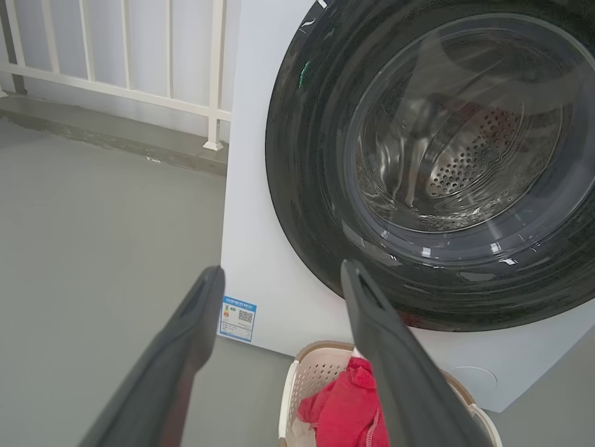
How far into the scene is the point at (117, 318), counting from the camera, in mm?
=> That's 593 mm.
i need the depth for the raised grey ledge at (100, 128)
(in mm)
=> Looks like 1163 mm.
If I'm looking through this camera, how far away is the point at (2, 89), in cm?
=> It's roughly 123.7 cm from the lens.
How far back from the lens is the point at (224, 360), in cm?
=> Somewhere near 56.2 cm.
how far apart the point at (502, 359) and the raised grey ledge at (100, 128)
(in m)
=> I get 1.425 m.
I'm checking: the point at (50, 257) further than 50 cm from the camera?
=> Yes
